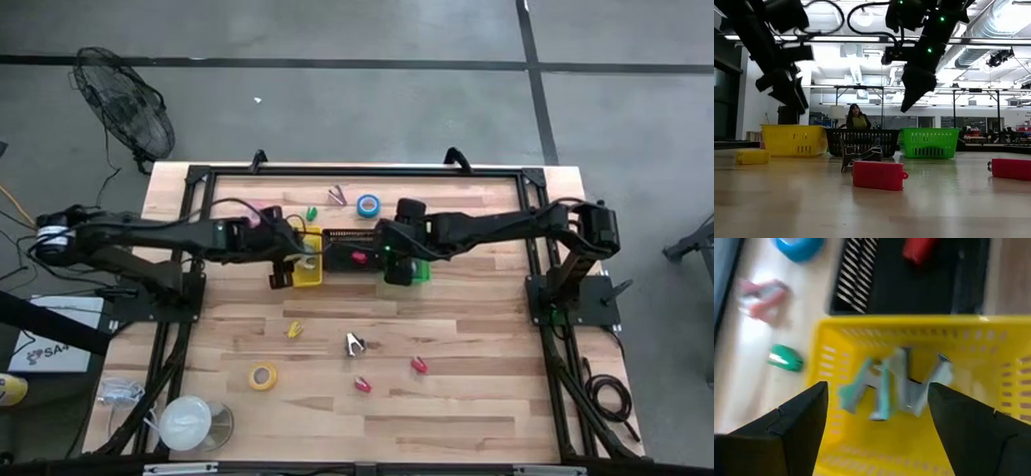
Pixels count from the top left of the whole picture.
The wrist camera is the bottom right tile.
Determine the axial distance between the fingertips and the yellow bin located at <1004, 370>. 5.3 cm more.
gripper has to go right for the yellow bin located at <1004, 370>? Yes
